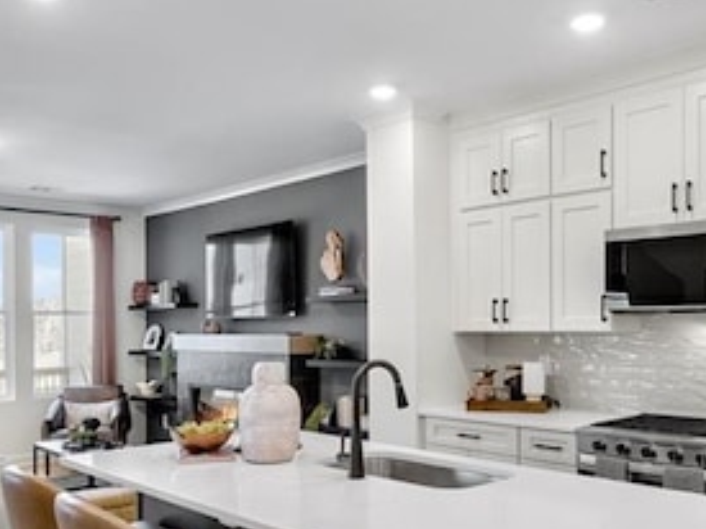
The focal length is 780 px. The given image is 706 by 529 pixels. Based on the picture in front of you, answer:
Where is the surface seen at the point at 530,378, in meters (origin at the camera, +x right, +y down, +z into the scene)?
(1.02, 0.66, 4.34)

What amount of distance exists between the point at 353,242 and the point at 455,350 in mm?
1615

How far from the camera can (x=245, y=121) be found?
16.8 feet

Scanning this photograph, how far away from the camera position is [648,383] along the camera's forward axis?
4021 millimetres

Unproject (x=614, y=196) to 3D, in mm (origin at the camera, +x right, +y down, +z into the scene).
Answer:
(1336, -335, 3893)

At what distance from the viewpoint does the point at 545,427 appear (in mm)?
3755

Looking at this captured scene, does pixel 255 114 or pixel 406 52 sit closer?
pixel 406 52

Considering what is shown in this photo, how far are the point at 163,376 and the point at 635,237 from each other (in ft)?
19.2

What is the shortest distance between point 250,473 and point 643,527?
48.6 inches

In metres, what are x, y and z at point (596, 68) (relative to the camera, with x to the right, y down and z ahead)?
(1.22, -0.96, 3.88)

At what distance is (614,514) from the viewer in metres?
1.83

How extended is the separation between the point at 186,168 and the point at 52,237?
2.56 metres

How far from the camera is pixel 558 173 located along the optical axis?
417cm

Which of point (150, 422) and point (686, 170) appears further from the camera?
point (150, 422)

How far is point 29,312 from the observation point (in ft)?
26.6

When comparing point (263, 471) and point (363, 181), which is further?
point (363, 181)

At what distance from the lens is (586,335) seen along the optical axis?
170 inches

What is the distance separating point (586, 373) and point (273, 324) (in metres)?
3.39

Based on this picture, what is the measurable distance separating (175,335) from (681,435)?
5681mm

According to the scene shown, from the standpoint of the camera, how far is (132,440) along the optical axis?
8.32 m

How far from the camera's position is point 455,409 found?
4483 millimetres

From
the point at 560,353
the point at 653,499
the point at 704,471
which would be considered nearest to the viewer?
the point at 653,499

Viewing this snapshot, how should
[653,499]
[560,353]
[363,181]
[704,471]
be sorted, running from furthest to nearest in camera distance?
[363,181]
[560,353]
[704,471]
[653,499]
